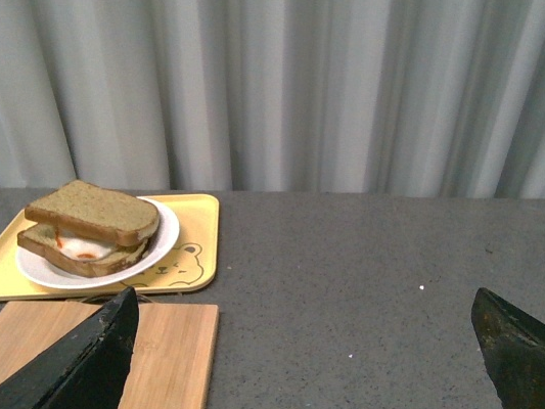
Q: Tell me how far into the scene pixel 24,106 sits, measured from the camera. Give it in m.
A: ~0.617 m.
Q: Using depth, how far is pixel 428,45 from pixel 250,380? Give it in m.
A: ~0.538 m.
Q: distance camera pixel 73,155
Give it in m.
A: ~0.704 m.
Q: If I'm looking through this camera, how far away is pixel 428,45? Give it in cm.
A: ~62.0 cm.
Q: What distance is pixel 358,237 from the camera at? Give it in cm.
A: ~59.5 cm.
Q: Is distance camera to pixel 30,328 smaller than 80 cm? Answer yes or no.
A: Yes.
